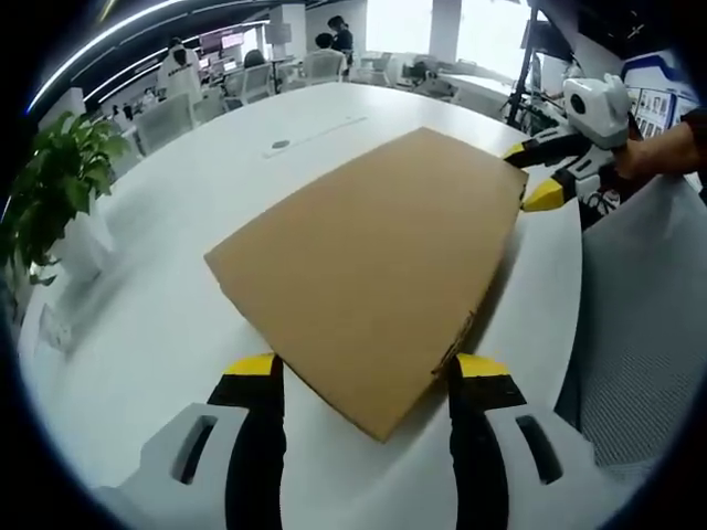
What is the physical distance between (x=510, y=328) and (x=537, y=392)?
0.08 metres

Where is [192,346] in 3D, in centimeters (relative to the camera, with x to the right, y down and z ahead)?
(-17.4, 9.1, 17.9)

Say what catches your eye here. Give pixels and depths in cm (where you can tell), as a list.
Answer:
- grey mesh chair (640, 331)
- shoe box (369, 260): 13.4 cm
- potted plant (56, 188)
- round white table (167, 319): 19.3 cm

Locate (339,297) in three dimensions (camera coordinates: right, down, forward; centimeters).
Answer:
(-1.2, 2.1, 11.9)

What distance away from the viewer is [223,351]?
0.594ft

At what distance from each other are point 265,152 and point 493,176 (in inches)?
16.38

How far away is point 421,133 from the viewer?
0.823 ft

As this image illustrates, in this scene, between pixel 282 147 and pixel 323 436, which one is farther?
pixel 282 147

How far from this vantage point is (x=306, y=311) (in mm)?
113

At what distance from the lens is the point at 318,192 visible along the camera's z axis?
0.17 meters

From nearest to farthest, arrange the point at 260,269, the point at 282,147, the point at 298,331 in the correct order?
the point at 298,331 < the point at 260,269 < the point at 282,147

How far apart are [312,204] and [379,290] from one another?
0.08m

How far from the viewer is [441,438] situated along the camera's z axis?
0.457 feet

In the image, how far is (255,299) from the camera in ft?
0.38

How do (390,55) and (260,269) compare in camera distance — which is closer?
(260,269)

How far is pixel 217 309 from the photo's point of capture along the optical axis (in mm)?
208

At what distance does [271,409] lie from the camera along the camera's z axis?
68mm

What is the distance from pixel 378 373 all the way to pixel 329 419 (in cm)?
10.1
